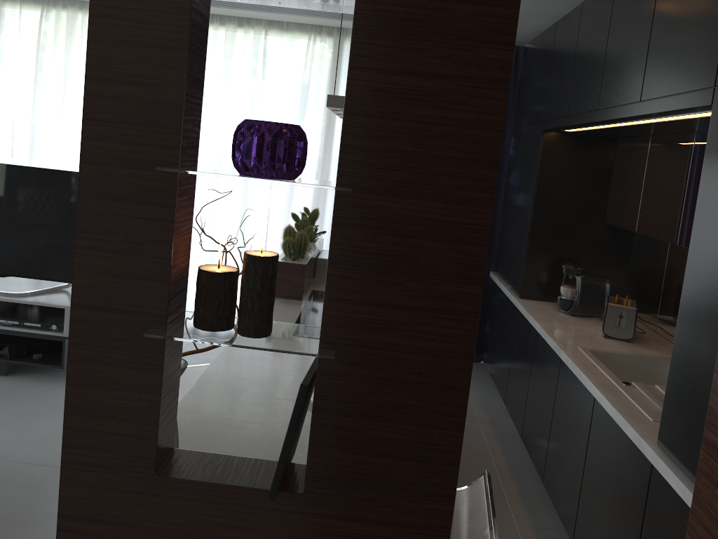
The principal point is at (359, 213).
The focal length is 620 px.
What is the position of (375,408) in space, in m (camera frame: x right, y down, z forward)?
(0.03, 0.35, 1.11)

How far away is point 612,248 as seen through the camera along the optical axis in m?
4.01

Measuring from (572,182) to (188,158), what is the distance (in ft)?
10.9

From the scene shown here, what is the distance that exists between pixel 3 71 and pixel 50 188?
1963 millimetres

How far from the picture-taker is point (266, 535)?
3.73 ft

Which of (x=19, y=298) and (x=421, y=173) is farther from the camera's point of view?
(x=19, y=298)

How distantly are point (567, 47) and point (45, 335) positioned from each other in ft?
11.5

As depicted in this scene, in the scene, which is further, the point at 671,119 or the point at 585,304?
the point at 585,304

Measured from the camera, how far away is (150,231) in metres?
1.09

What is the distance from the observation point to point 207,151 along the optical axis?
5.11m

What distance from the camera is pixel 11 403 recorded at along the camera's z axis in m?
3.46

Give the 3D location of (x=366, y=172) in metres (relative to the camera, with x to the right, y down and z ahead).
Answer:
(0.01, -0.07, 1.07)

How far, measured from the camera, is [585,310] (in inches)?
146

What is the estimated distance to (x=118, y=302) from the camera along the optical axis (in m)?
1.11

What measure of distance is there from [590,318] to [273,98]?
115 inches

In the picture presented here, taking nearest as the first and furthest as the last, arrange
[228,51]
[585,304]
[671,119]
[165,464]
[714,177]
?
[165,464] → [714,177] → [671,119] → [585,304] → [228,51]

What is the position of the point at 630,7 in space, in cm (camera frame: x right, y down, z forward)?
(118, -90, 268)

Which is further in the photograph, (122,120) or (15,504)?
(15,504)

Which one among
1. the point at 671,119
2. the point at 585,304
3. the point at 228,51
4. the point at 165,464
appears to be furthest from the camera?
the point at 228,51

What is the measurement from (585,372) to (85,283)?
2243mm

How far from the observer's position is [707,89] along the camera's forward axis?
196cm

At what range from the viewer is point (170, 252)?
1.09 meters

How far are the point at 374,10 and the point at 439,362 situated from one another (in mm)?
617
